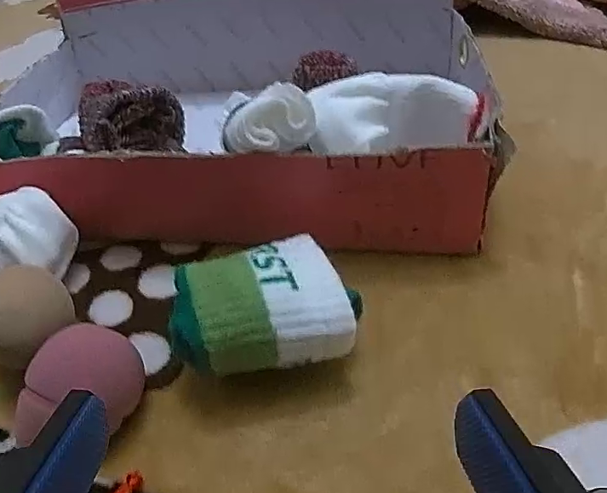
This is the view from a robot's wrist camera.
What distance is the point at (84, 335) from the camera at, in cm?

16.1 cm.

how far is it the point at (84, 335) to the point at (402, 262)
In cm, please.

12.8 cm.

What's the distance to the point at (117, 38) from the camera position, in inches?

13.3 in.

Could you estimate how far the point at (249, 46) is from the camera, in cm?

33.4 cm.

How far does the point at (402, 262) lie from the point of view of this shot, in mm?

217 mm.

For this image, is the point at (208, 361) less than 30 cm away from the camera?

Yes.

